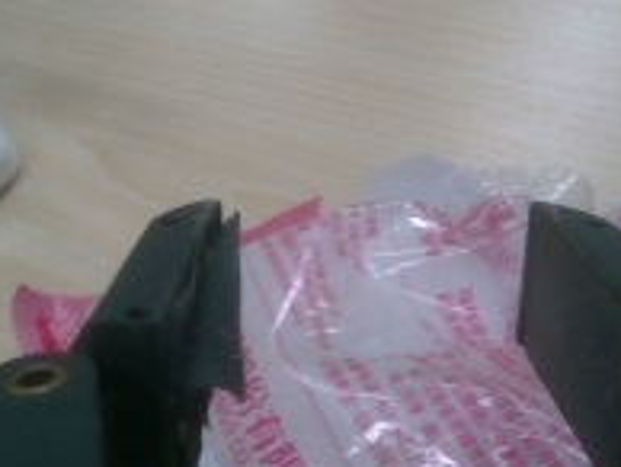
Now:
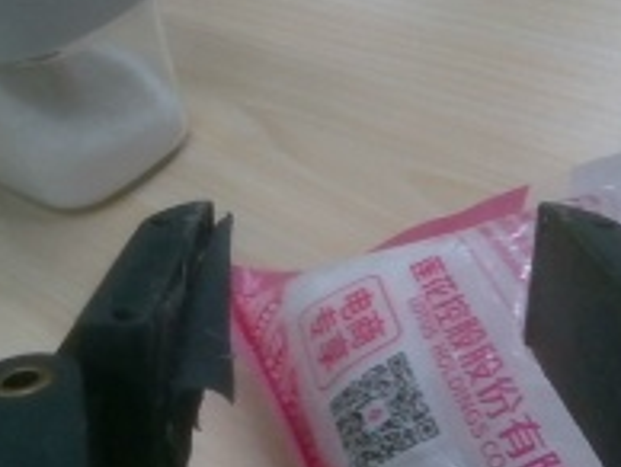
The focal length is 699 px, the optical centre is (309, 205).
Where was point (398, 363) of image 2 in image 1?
hidden
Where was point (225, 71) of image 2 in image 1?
[64, 104]
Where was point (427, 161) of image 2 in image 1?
[253, 180]
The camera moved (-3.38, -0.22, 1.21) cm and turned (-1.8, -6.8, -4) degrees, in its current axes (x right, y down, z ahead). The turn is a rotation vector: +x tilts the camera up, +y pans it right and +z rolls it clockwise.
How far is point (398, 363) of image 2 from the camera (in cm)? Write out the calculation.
Same point in image 1: hidden, so can't triangulate
Depth ≈ 14.8 cm
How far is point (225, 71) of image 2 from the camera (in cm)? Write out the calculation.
Same point in image 1: (64, 104)
Lens distortion: small
Without the rotation = (64, 104) rotated by (1.8, 6.8, 4) degrees = (161, 72)
Disparity in x = 161 − 225 = -64 px
Pixels from centre = 161 − 309 = -148 px
Depth = (focal length × move right − pixels from centre × move ahead) / disparity = (699 × (-3.38) − (-148) × 1.21) / (-64) = (-2362.62 − (-179.08)) / (-64) = -2183.54 / (-64) = 34.1 cm
